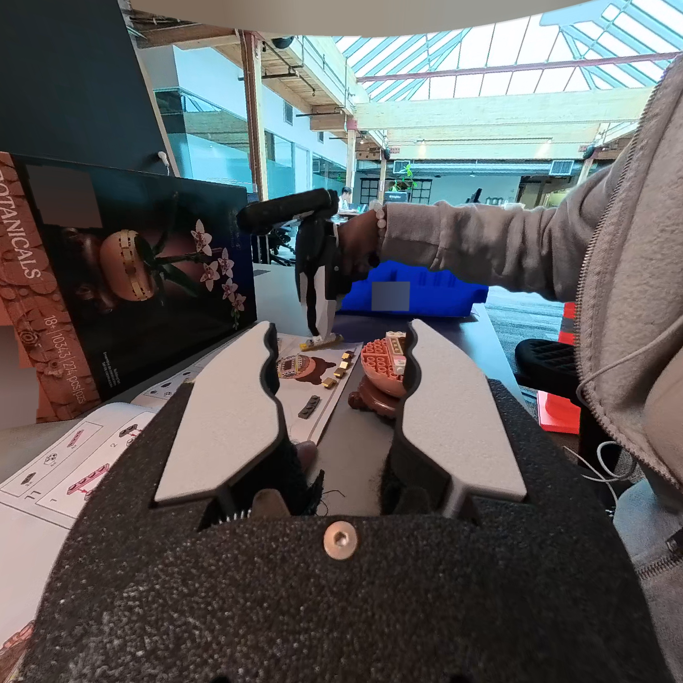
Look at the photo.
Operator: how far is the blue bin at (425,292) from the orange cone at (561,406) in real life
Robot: about 1.259 m
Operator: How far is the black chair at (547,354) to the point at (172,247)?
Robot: about 0.496 m
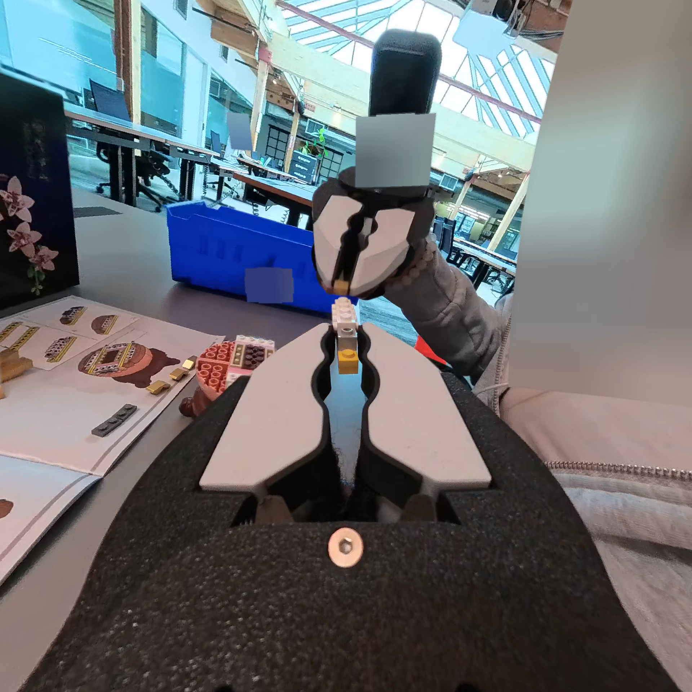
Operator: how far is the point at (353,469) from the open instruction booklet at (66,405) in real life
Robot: about 0.222 m
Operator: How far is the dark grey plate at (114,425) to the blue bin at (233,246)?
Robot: about 0.287 m
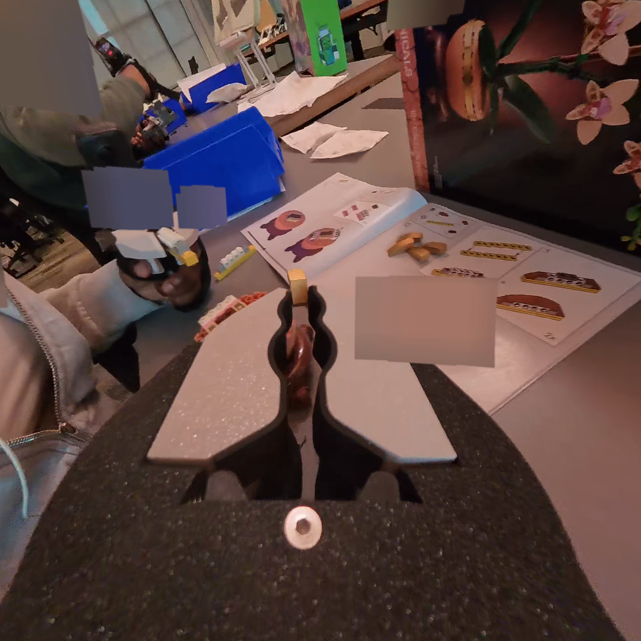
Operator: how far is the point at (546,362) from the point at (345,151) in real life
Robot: about 0.455 m
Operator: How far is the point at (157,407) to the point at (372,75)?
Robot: about 0.922 m
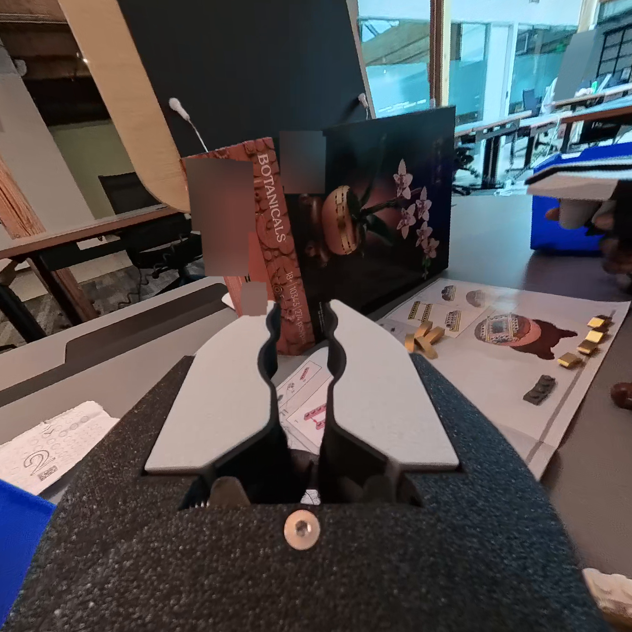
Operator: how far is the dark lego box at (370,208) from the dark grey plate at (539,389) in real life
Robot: about 0.208 m
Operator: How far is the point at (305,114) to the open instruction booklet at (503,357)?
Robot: about 0.353 m
